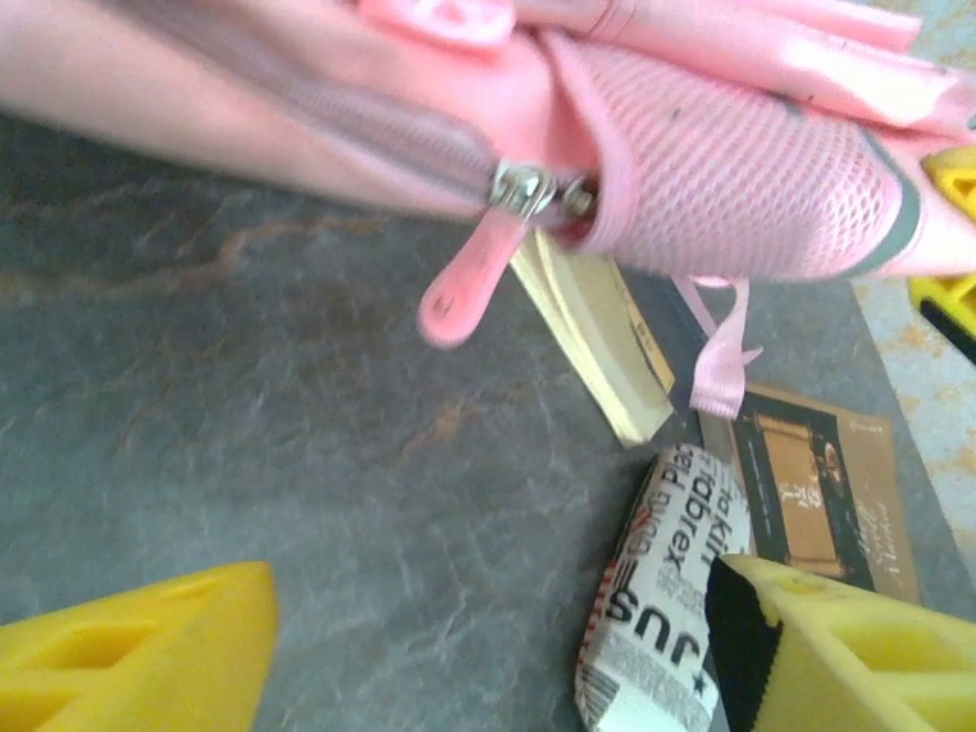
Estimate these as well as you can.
Does the right half of the photo contain more or less of the newsprint-patterned pouch at pixel <662, 597> than the left half?
more
If the image is covered over from the bottom upward, is the newsprint-patterned pouch at pixel <662, 597> hidden before the cream-edged book at pixel <593, 334>?
yes
If the camera wanted to lean toward the newsprint-patterned pouch at pixel <662, 597>, which way would it lean, right or left?
right
